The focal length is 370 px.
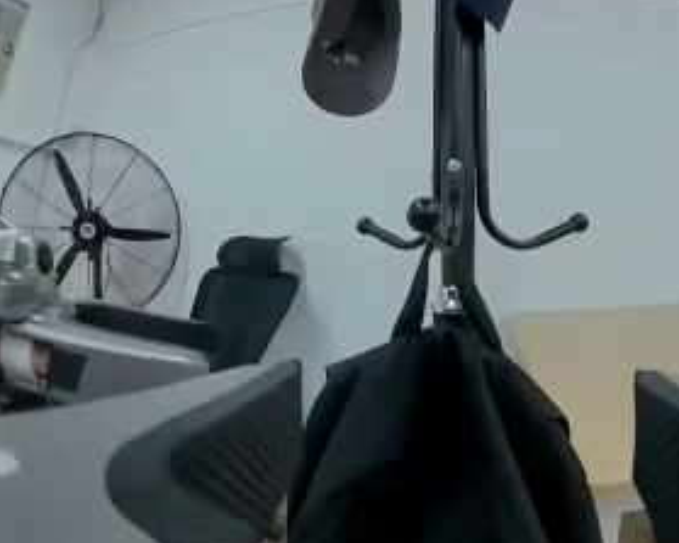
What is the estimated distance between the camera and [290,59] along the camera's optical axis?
146.0cm

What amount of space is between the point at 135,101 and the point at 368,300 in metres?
1.587

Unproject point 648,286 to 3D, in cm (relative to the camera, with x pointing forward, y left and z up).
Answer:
(103.8, -110.0, -10.7)

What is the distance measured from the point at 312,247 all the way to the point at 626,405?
1.183 m

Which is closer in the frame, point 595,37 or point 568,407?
point 568,407

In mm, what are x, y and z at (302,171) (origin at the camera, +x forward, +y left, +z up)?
(1463, 155, 388)

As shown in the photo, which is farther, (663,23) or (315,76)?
(663,23)

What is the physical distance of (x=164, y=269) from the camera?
1.637 m

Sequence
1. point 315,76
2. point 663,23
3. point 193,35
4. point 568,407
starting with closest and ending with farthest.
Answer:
point 315,76 → point 568,407 → point 663,23 → point 193,35

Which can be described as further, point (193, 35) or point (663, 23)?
point (193, 35)

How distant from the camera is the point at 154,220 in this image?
1591 millimetres

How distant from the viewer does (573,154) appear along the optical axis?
43.08 inches

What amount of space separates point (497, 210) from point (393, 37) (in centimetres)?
91.5

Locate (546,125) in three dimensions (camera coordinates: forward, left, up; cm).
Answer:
(112.0, -74.1, 52.9)

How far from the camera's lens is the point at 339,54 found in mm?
478

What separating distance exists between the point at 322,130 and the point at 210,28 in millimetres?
876

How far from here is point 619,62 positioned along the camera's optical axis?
0.979m

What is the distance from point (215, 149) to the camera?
1.611 meters

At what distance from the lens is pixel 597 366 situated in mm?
643

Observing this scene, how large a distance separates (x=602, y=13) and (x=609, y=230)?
0.925 meters

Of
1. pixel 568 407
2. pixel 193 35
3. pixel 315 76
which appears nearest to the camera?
pixel 315 76

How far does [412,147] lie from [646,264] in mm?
1000

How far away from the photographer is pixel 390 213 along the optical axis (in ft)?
4.430
